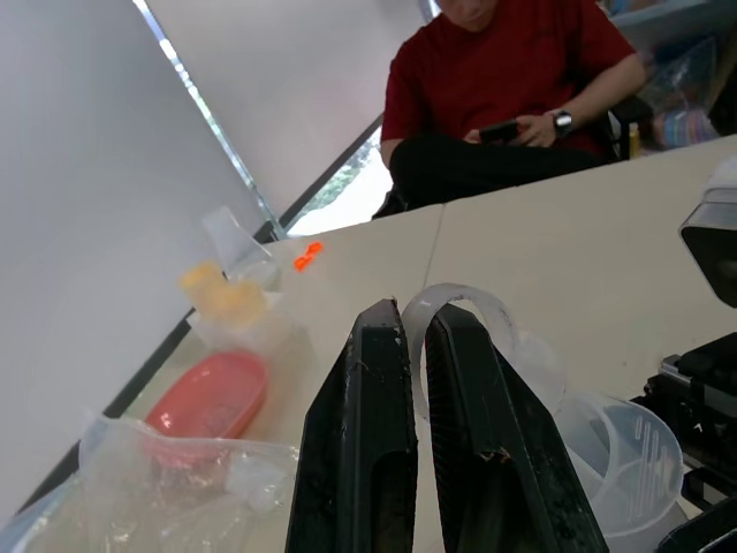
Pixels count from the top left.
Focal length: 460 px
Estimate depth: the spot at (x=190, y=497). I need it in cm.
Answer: 38 centimetres.
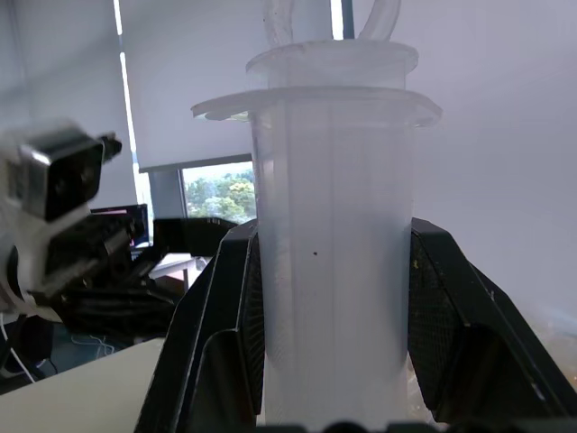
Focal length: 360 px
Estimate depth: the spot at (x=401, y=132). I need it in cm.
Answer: 8 centimetres.
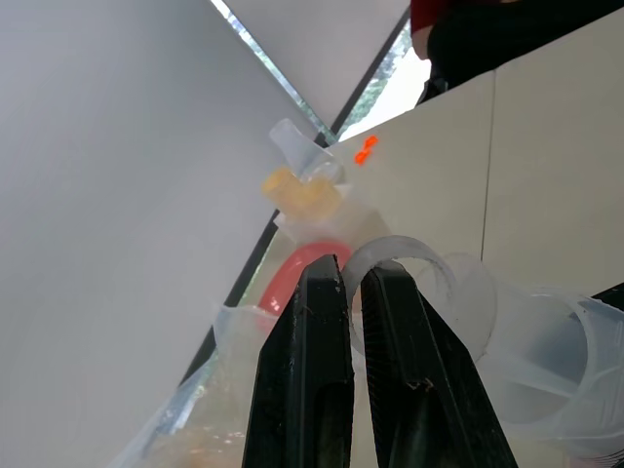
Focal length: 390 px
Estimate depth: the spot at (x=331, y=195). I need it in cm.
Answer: 51 centimetres.
